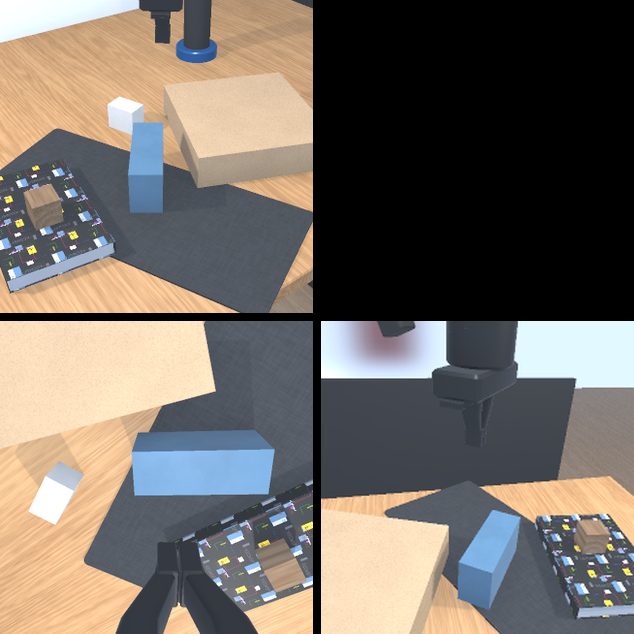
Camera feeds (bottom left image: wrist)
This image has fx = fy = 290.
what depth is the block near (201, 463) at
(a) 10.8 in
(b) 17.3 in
a
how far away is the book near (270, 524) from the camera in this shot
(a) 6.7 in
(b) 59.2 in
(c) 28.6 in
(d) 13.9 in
d
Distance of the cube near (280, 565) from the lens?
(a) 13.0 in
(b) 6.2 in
a
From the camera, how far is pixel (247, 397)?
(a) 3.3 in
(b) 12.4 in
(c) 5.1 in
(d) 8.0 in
b
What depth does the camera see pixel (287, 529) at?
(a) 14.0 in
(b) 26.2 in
a
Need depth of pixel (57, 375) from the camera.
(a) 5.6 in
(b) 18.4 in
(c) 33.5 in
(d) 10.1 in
d
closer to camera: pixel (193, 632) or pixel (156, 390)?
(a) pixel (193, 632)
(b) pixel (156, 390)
b
